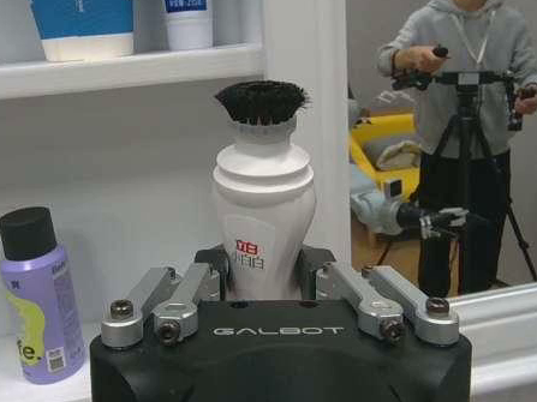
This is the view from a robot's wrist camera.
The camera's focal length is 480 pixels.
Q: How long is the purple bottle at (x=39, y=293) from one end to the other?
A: I'd say 0.124 metres.
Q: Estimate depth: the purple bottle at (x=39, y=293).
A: Estimated at 0.313 metres.
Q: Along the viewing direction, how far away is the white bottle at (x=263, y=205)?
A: It's about 0.176 metres away.
